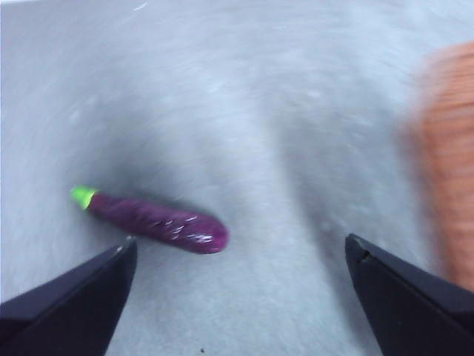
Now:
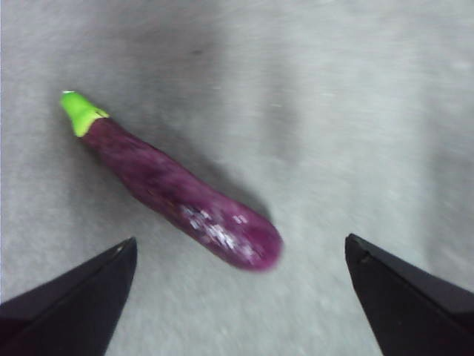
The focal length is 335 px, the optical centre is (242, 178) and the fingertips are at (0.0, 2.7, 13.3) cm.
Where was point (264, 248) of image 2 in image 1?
[213, 232]
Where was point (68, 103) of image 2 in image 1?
[74, 194]
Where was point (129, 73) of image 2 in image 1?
[106, 168]
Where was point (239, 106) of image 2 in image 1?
[178, 164]
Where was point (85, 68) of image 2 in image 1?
[80, 174]
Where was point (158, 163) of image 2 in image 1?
[134, 204]
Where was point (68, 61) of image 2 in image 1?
[70, 174]
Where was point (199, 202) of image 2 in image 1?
[164, 217]
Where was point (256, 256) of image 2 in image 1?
[210, 239]
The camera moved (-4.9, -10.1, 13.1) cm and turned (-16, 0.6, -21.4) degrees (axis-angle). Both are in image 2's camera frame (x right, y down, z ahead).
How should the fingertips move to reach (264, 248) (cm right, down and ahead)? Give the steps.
Same point in image 1: (213, 232)
Lens distortion: small
Corrected for the turn = (213, 232) rotated by (16, -0.6, 21.4) degrees = (209, 125)
Disparity in y = 125 - 248 = -123 px
Pixels from centre = 125 - 178 = -53 px
Depth = (focal length * move down - pixels from centre * move ahead) / disparity = (335 * (-10.1) - (-53) * 13.1) / (-123) = (-3383.5 - (-694.3)) / (-123) = -2689.2 / (-123) = 21.9 cm
Right of the camera = (x - centre x) * depth / focal length = (264 - 242) * 21.9 / 335 = 1.4 cm
Down from the camera = (y - centre y) * depth / focal length = (248 - 178) * 21.9 / 335 = 4.6 cm
Offset = (right, down, depth) - fingertips = (1.4, 4.6, 21.9) - (0.0, 2.7, 13.3) = (1.4, 1.9, 8.6) cm
Would closing now pinch that exact spot? no
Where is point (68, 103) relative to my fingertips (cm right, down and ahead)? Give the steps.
Same point in image 1: (74, 194)
Lens distortion: small
Corrected for the turn = (74, 194) rotated by (16, -0.6, 21.4) degrees = (85, 33)
Disparity in y = 33 - 103 = -70 px
Pixels from centre = 33 - 178 = -145 px
Depth = (focal length * move down - pixels from centre * move ahead) / disparity = (335 * (-10.1) - (-145) * 13.1) / (-70) = (-3383.5 - (-1899.5)) / (-70) = -1484 / (-70) = 21.2 cm
Right of the camera = (x - centre x) * depth / focal length = (68 - 242) * 21.2 / 335 = -11.0 cm
Down from the camera = (y - centre y) * depth / focal length = (103 - 178) * 21.2 / 335 = -4.7 cm
Offset = (right, down, depth) - fingertips = (-11.0, -4.7, 21.2) - (0.0, 2.7, 13.3) = (-11.0, -7.4, 7.9) cm
Would closing now pinch that exact spot? no
